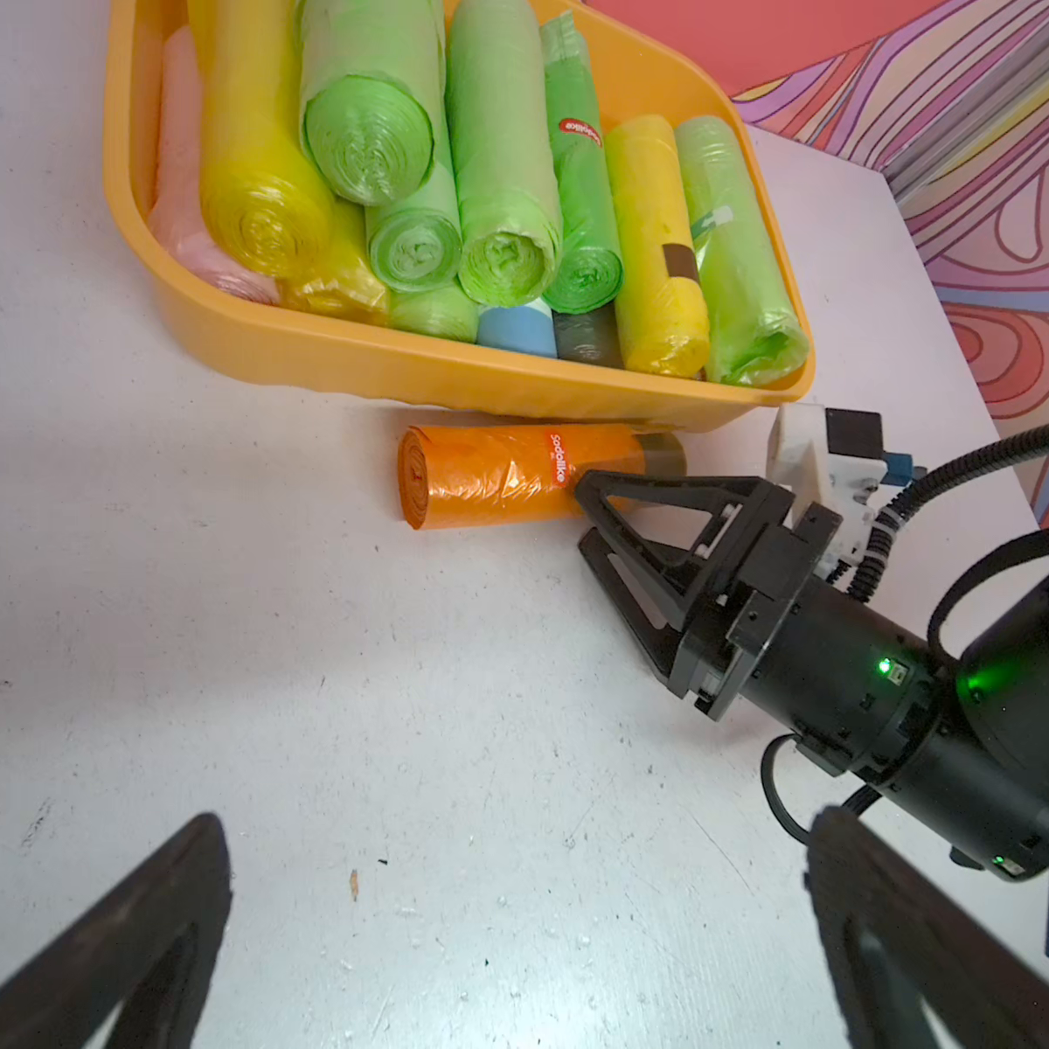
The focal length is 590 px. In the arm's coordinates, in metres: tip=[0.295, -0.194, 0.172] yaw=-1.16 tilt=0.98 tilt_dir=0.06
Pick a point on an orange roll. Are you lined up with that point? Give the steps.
Orange roll: pixel (477, 475)
Spot straight below the gripper: (324, 818)
Error right in the picture ≈ 0.041 m
Error up in the picture ≈ 0.126 m
Picture right, in the arm's axes = (cos(yaw), sin(yaw)) = (cos(-1.16), sin(-1.16)) = (0.399, -0.917)
Picture up, in the arm's axes = (-sin(yaw), cos(yaw)) = (0.917, 0.399)
Move = error right × picture right + error up × picture up = 0.041 × (0.399, -0.917) + 0.126 × (0.917, 0.399) = (0.132, 0.013) m
Goal = tip + move = (0.295, -0.194) + (0.132, 0.013) = (0.427, -0.181) m
Distance to move = √(0.132² + 0.013²) = 0.133 m
Lined up (within 0.02 m)? 0.133 ≥ 0.02, so no
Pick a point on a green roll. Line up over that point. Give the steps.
Green roll: pixel (495, 63)
Spot straight below the gripper: (324, 818)
Error right in the picture ≈ 0.019 m
Error up in the picture ≈ 0.291 m
Picture right, in the arm's axes = (cos(yaw), sin(yaw)) = (cos(-1.16), sin(-1.16)) = (0.399, -0.917)
Picture up, in the arm's axes = (-sin(yaw), cos(yaw)) = (0.917, 0.399)
Move = error right × picture right + error up × picture up = 0.019 × (0.399, -0.917) + 0.291 × (0.917, 0.399) = (0.274, 0.099) m
Goal = tip + move = (0.295, -0.194) + (0.274, 0.099) = (0.569, -0.095) m
Distance to move = √(0.274² + 0.099²) = 0.291 m
Lined up already (within 0.02 m)? 0.291 ≥ 0.02, so no
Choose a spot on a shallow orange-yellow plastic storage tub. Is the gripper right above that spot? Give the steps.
Shallow orange-yellow plastic storage tub: pixel (261, 343)
Spot straight below the gripper: (324, 818)
Error right in the picture ≈ -0.053 m
Error up in the picture ≈ 0.149 m
Picture right, in the arm's axes = (cos(yaw), sin(yaw)) = (cos(-1.16), sin(-1.16)) = (0.399, -0.917)
Picture up, in the arm's axes = (-sin(yaw), cos(yaw)) = (0.917, 0.399)
Move = error right × picture right + error up × picture up = -0.053 × (0.399, -0.917) + 0.149 × (0.917, 0.399) = (0.115, 0.108) m
Goal = tip + move = (0.295, -0.194) + (0.115, 0.108) = (0.410, -0.086) m
Distance to move = √(0.115² + 0.108²) = 0.158 m
Lined up (within 0.02 m)? 0.158 ≥ 0.02, so no
